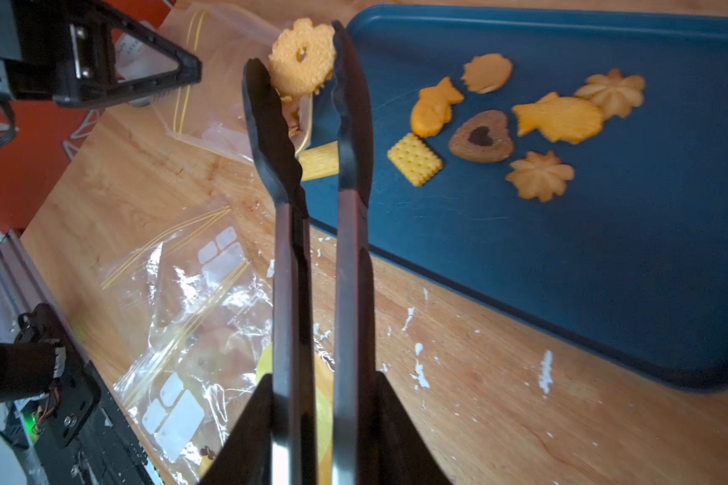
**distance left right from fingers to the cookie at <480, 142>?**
right: 14.2 centimeters

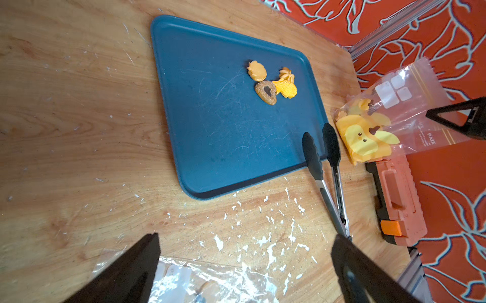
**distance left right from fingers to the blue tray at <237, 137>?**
left: 1.5 centimeters

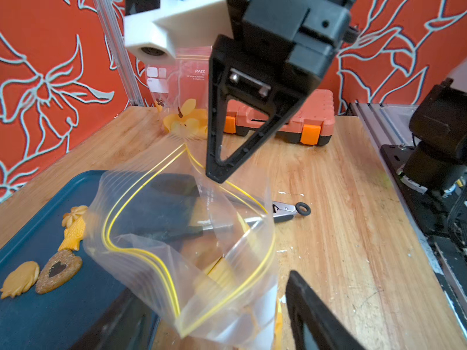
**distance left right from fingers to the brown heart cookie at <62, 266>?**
left: 21.0 centimeters

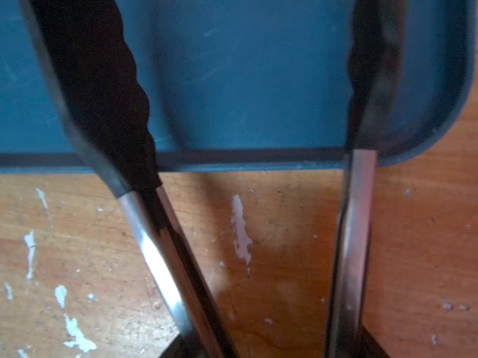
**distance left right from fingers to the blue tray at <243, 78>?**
left: 1.4 centimeters

